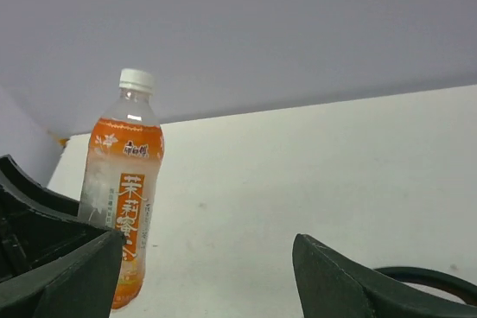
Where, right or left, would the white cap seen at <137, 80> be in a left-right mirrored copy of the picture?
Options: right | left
right
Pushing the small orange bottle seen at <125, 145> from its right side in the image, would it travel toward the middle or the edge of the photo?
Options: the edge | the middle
the edge
